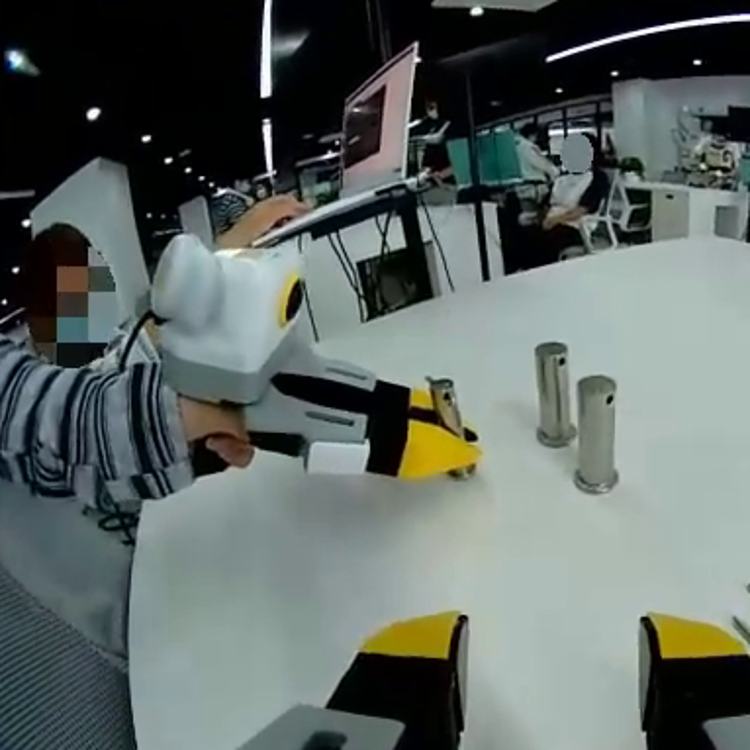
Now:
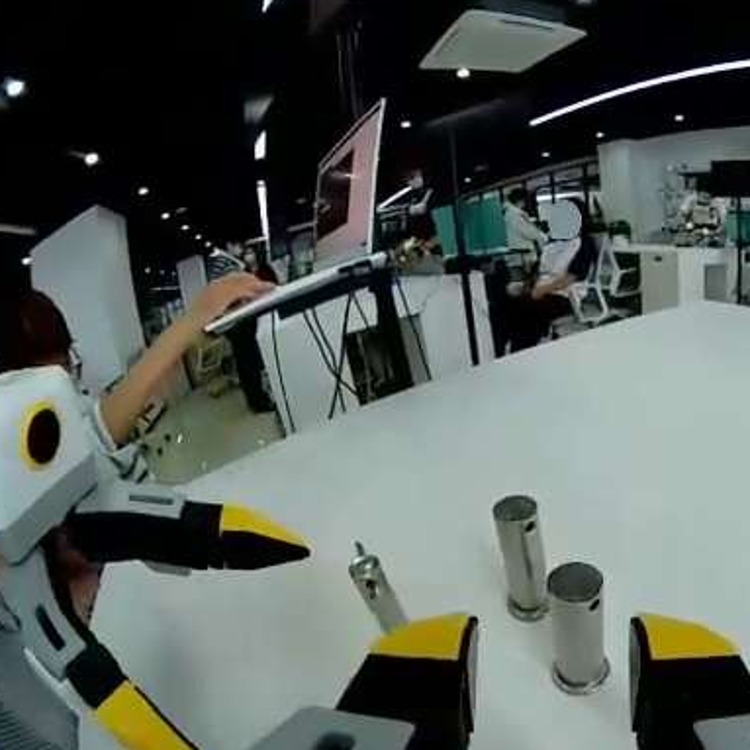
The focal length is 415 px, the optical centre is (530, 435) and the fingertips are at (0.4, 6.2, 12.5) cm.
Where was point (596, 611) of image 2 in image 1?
[610, 407]
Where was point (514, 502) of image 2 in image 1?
[549, 346]
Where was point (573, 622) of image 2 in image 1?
[592, 425]
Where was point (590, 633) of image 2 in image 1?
[605, 439]
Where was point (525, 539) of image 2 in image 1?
[557, 372]
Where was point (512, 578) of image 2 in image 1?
[543, 413]
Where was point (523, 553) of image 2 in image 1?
[555, 384]
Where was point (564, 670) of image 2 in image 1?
[585, 474]
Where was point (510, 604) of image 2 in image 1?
[539, 435]
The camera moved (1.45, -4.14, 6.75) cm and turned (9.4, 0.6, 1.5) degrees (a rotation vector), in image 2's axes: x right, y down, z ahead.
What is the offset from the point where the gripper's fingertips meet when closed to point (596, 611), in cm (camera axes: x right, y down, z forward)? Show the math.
In image 1: (610, 407)
Lens distortion: too large to triangulate
Depth by eye ≈ 13.2 cm
Right of the camera ≈ 2.3 cm
Down from the camera ≈ 6.1 cm
From the fingertips = (right, down, depth) - fingertips = (2.3, 6.1, 13.2) - (0.4, 6.2, 12.5) = (1.9, -0.1, 0.7) cm
Between the fingers? maybe
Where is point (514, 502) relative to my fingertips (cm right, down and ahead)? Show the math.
In image 1: (549, 346)
Lens distortion: small
Without the rotation = (549, 346) rotated by (-9.4, -0.6, -1.5) degrees = (543, 415)
Parallax in y = 415 - 502 = -87 px
Pixels from centre = 415 - 435 = -20 px
Depth = (focal length · move down - pixels from centre · move ahead) / parallax = (415 · (-4.14) - (-20) · 6.75) / (-87) = (-1718.1 - (-135)) / (-87) = -1583.1 / (-87) = 18.2 cm
Right of the camera = (x - centre x) · depth / focal length = (514 - 530) · 18.2 / 415 = -0.7 cm
Down from the camera = (y - centre y) · depth / focal length = (502 - 435) · 18.2 / 415 = 2.9 cm
From the fingertips = (right, down, depth) - fingertips = (-0.7, 2.9, 18.2) - (0.4, 6.2, 12.5) = (-1.1, -3.3, 5.7) cm
Between the fingers? no
